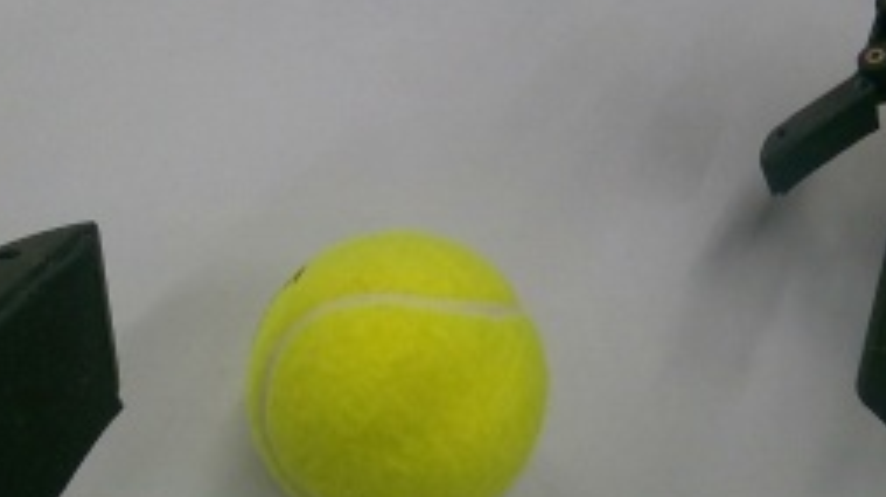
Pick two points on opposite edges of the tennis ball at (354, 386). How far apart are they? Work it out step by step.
Actual size ≈ 6.0 cm
Edges: (250, 386), (544, 386)
Size in pixels = 544 - 250 = 294 px
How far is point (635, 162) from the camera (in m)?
0.277
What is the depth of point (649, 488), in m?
0.215
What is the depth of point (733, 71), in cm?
32.1
